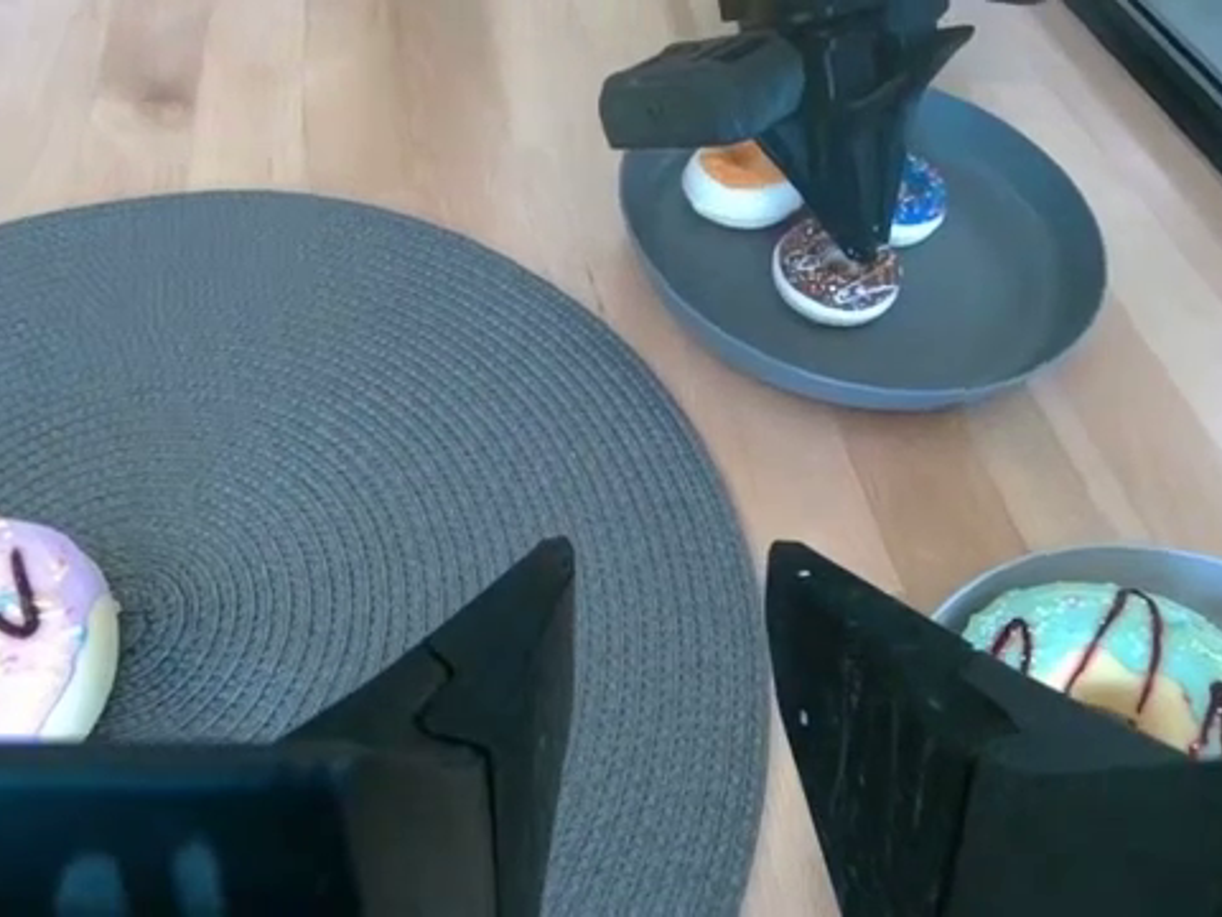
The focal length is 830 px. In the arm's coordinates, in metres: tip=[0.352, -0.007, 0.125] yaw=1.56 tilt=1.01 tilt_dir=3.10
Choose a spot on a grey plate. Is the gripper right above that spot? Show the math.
Grey plate: pixel (981, 291)
Going straight down, the gripper lands at: (620, 836)
Gap right in the picture ≈ 0.148 m
Gap up in the picture ≈ 0.204 m
Picture right, in the arm's axes = (cos(yaw), sin(yaw)) = (cos(1.56), sin(1.56)) = (0.011, 1.000)
Picture up, in the arm's axes = (-sin(yaw), cos(yaw)) = (-1.000, 0.011)
Move = gap right × picture right + gap up × picture up = 0.148 × (0.011, 1.000) + 0.204 × (-1.000, 0.011) = (-0.202, 0.150) m
New position = tip + move = (0.352, -0.007) + (-0.202, 0.150) = (0.150, 0.143) m
Distance to move = √((-0.202)² + 0.150²) = 0.252 m
Lined up (within 0.02 m)? 0.252 ≥ 0.02, so no
